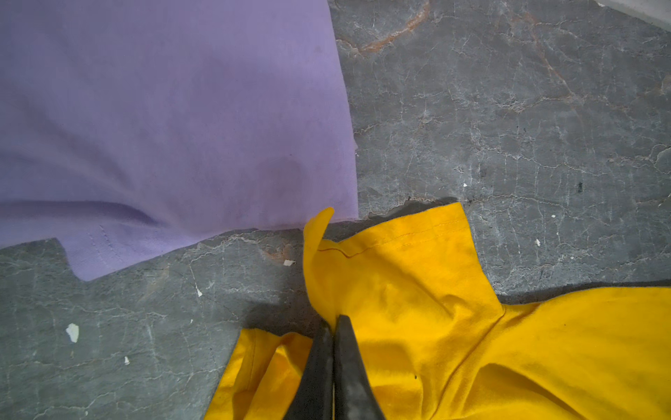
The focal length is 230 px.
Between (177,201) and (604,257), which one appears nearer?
(177,201)

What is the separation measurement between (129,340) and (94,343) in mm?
18

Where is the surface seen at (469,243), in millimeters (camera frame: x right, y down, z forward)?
(101, 30, 176)

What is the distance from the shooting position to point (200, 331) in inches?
5.84

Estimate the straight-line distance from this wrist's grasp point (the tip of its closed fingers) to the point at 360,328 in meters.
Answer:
0.062

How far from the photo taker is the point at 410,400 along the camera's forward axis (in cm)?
15.8

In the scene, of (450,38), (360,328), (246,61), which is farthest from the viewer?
(450,38)

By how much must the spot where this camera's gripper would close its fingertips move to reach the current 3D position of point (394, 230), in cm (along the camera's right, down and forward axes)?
(4.2, -3.1, 7.2)

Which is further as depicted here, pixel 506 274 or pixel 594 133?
pixel 594 133

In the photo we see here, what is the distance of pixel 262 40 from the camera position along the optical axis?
12.4 cm

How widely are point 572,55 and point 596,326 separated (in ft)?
0.714

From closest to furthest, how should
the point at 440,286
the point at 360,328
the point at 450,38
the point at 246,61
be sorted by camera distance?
the point at 246,61
the point at 360,328
the point at 440,286
the point at 450,38

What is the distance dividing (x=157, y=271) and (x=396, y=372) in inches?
6.49

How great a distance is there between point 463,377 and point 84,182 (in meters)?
0.252

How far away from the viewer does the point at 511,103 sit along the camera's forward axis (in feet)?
0.642

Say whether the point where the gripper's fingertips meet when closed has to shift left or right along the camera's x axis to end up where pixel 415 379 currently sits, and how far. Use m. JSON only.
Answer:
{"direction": "right", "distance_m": 0.054}

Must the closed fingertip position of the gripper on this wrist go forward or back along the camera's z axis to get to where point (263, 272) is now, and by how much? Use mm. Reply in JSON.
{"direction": "forward", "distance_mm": 61}

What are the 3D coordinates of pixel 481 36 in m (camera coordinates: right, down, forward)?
(0.122, -0.128, 0.195)

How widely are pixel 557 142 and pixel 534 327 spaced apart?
0.144 meters

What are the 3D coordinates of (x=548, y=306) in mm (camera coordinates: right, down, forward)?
(166, 77, 183)

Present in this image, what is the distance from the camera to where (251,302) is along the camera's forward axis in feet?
0.505

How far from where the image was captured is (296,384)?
5.69 inches

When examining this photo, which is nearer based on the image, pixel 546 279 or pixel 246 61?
pixel 246 61

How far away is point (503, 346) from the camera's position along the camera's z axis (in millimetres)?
174

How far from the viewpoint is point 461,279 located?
0.173 meters

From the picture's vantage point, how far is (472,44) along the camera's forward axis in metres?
0.193

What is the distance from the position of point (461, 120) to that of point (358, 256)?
0.426 feet
